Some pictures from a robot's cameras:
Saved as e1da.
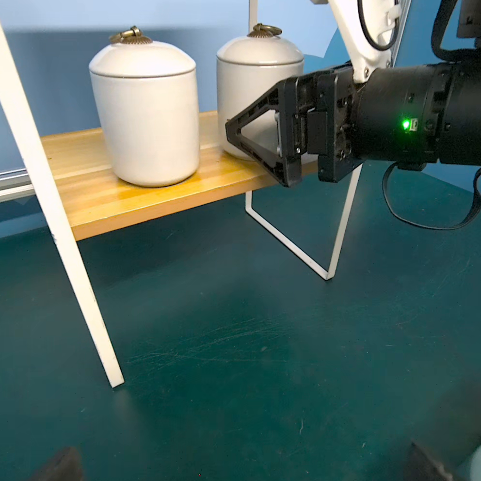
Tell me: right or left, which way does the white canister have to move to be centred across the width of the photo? right
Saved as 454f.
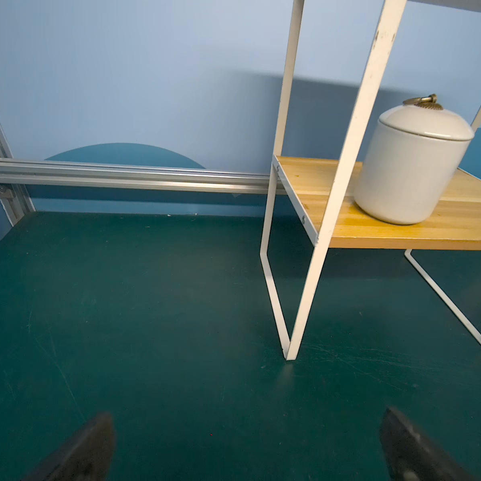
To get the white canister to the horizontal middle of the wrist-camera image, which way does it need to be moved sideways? left
